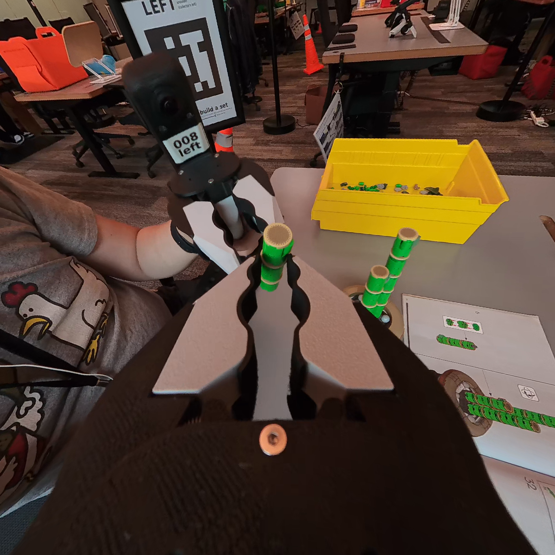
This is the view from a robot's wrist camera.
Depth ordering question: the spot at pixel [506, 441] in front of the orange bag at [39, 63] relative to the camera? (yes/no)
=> yes
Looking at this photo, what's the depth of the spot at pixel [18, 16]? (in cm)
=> 384.4
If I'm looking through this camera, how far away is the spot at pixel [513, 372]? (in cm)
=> 29.1
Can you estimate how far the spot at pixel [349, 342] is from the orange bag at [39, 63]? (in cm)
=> 284.6
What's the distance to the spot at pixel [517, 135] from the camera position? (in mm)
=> 2080
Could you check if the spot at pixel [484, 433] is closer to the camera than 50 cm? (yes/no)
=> yes
